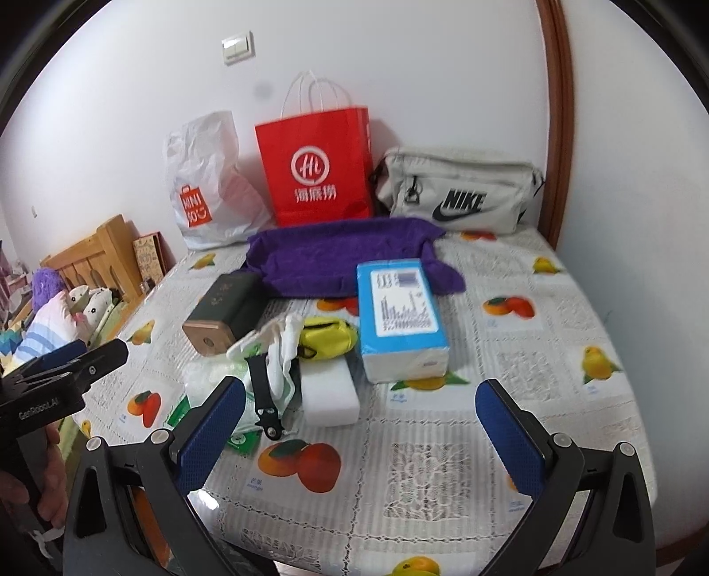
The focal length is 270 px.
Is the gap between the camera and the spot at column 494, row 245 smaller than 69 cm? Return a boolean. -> true
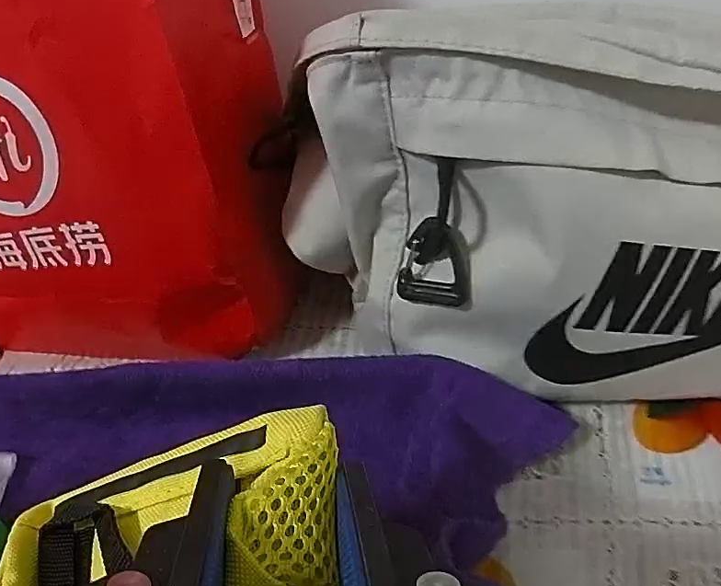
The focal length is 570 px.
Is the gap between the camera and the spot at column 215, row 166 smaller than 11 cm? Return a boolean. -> false
